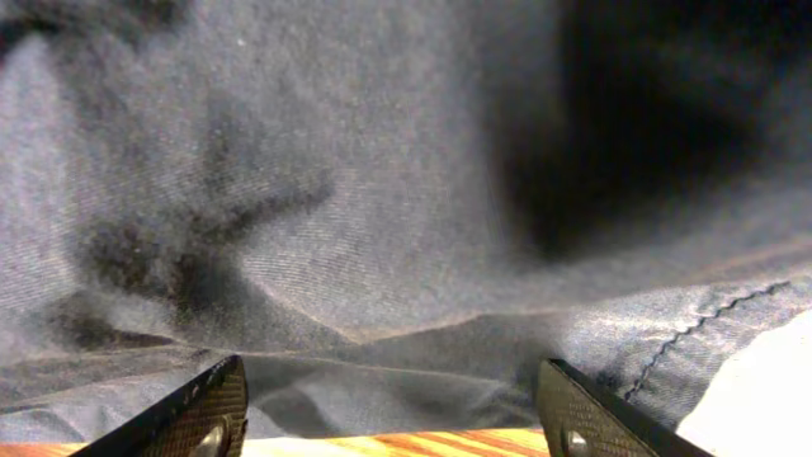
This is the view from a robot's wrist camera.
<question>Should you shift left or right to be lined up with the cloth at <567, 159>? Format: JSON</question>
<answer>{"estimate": "right"}</answer>
